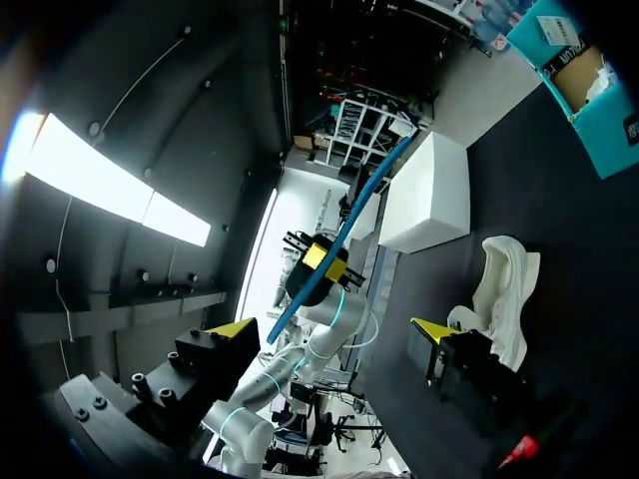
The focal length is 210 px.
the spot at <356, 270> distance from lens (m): 1.7
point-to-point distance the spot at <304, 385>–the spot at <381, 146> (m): 4.5
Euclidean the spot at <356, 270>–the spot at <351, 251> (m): 0.5
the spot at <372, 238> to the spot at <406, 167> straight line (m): 0.8
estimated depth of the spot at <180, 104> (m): 1.7
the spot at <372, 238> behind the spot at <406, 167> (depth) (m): 0.8
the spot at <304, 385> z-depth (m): 2.0
